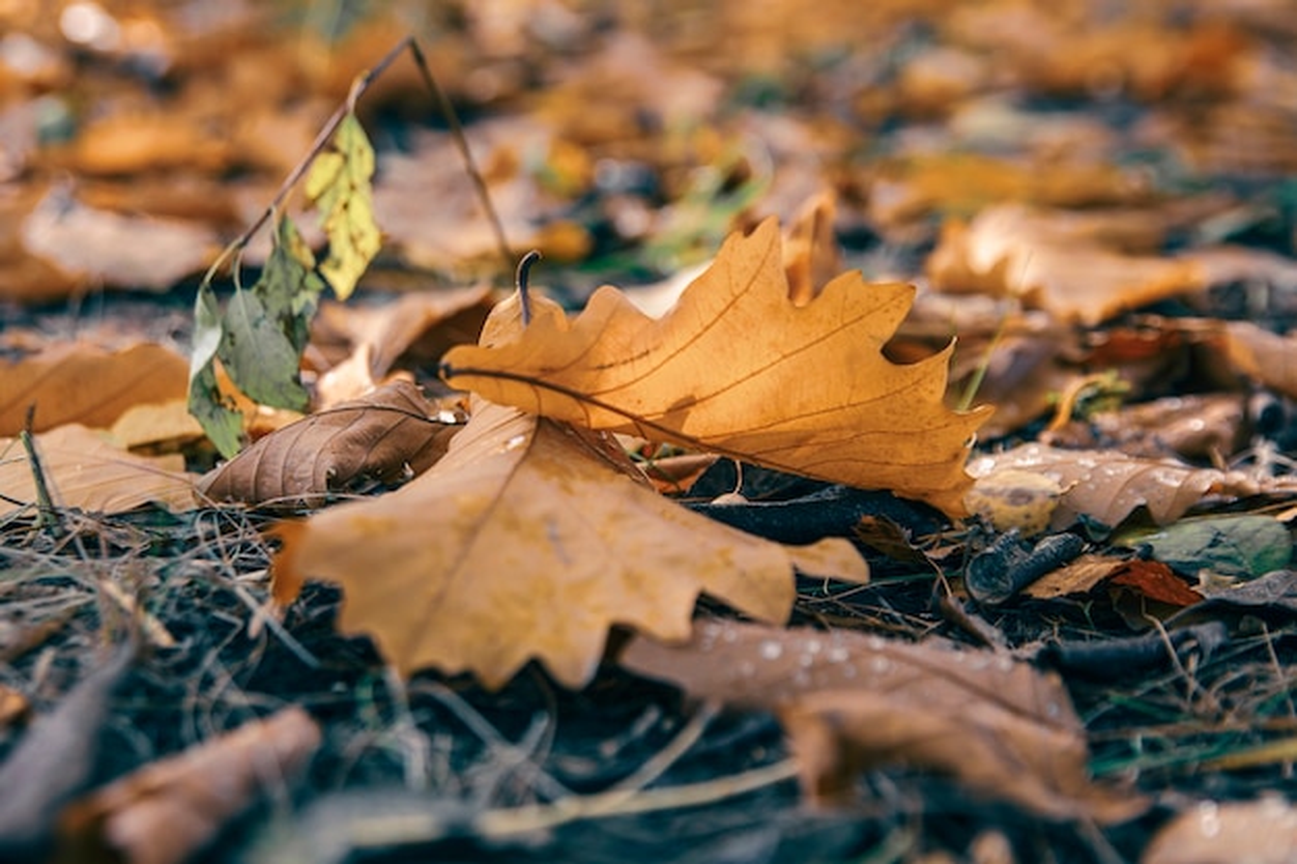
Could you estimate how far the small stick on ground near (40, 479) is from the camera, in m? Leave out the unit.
0.345

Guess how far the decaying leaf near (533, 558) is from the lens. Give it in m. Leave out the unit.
0.308

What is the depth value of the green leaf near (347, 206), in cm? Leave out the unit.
39.9

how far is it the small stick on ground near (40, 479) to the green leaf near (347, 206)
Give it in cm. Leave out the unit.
9.3

